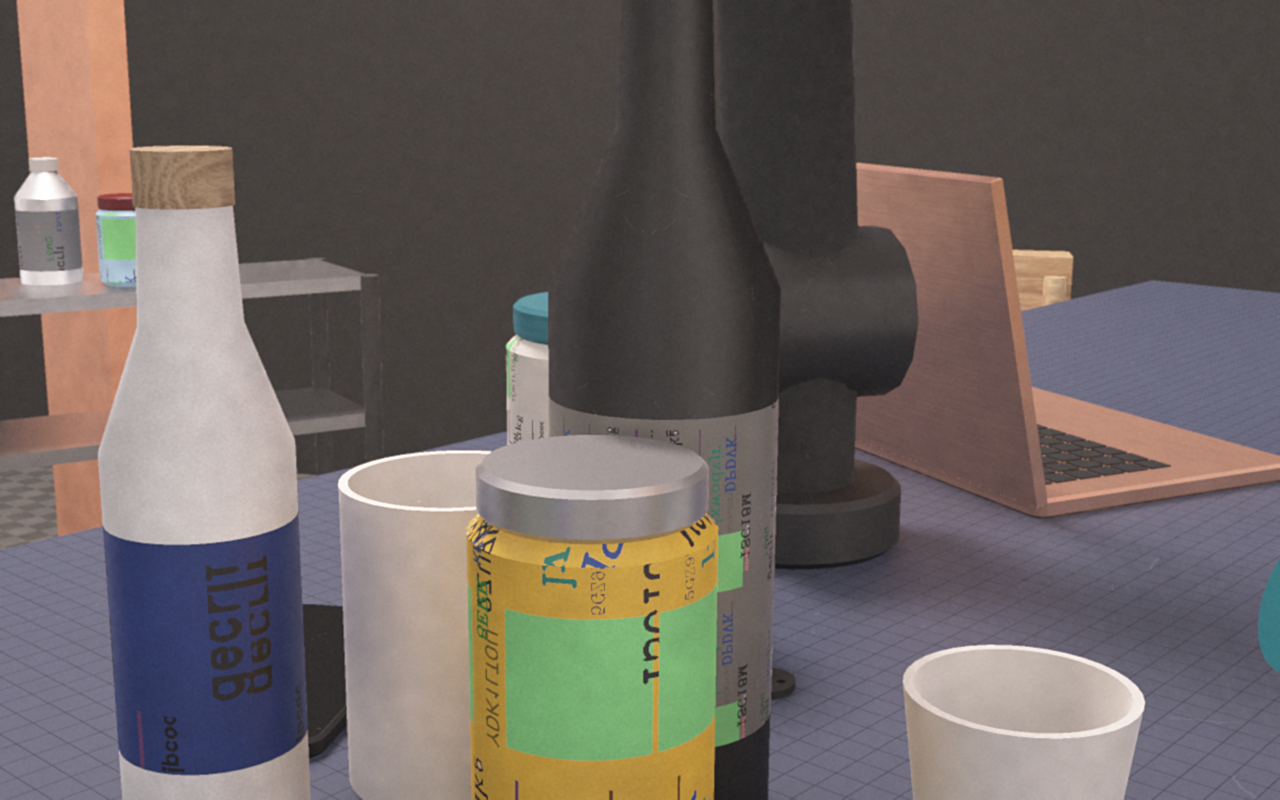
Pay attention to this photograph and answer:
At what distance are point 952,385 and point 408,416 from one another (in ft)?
10.514

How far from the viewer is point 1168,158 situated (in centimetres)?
347.4

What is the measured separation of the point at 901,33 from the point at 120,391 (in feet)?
10.756

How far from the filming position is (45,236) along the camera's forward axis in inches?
67.00

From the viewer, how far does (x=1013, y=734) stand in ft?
1.359

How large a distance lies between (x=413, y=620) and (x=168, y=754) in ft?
0.292

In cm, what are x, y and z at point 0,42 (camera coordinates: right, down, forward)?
(-168.6, -94.3, 407.8)

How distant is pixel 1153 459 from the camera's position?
3.234ft

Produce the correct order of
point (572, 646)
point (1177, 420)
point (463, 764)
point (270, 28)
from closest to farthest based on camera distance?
point (572, 646) → point (463, 764) → point (1177, 420) → point (270, 28)

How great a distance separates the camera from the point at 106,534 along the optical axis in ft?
1.568

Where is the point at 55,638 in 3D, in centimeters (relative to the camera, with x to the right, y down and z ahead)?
(-26.6, 10.8, 70.3)

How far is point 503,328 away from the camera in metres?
3.921

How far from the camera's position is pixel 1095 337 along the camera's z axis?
149.5 centimetres

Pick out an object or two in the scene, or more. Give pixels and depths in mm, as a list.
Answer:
- bottle (200, 514): 464 mm

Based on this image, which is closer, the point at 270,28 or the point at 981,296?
the point at 981,296

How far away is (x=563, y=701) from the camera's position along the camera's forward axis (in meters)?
0.420

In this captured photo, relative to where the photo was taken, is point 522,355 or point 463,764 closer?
point 463,764

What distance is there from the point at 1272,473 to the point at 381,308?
3208 millimetres
